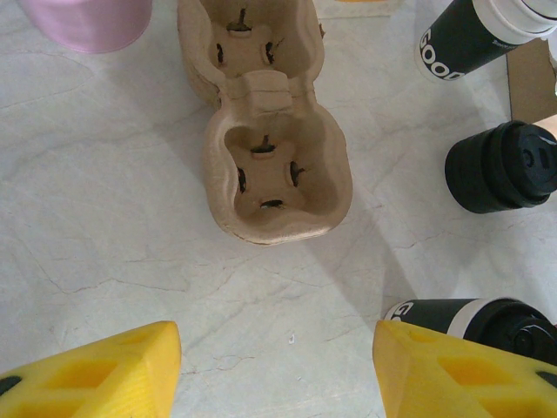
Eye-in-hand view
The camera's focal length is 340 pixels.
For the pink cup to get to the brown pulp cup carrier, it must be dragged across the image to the right.
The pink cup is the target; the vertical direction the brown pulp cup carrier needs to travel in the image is up.
